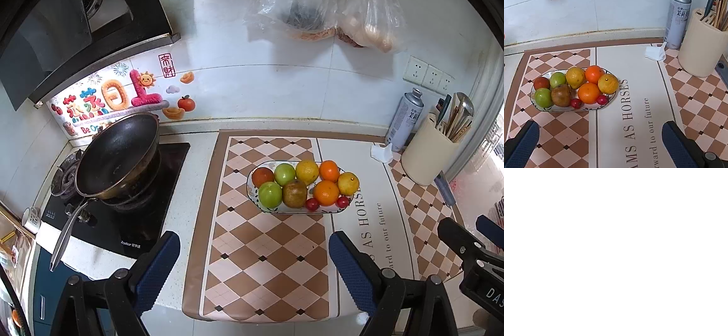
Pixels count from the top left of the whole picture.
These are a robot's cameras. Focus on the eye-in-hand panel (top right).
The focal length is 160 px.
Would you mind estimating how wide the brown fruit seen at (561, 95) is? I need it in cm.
5.7 cm
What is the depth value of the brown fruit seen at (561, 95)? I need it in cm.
42.7 cm
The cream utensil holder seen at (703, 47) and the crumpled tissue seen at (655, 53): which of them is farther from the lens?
the crumpled tissue
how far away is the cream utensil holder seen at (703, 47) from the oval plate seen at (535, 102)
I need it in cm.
54.2 cm
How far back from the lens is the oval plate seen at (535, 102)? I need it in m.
0.461 m
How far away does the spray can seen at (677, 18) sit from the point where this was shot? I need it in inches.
18.9 in
